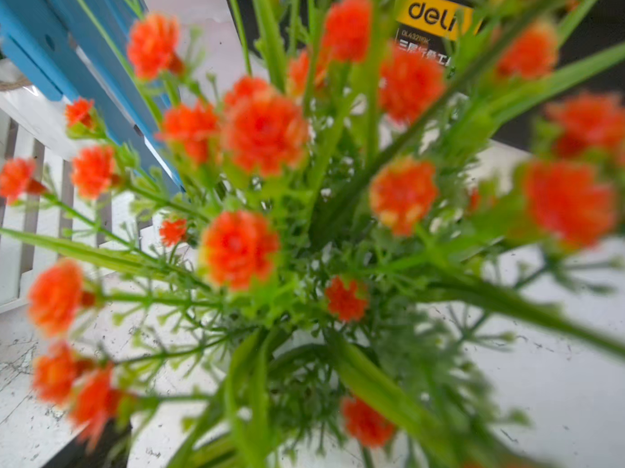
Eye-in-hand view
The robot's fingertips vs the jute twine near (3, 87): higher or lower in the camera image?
lower

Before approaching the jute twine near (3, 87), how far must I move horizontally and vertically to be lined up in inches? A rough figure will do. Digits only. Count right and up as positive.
(-7, +3)

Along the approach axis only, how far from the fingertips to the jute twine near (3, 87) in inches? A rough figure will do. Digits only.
6

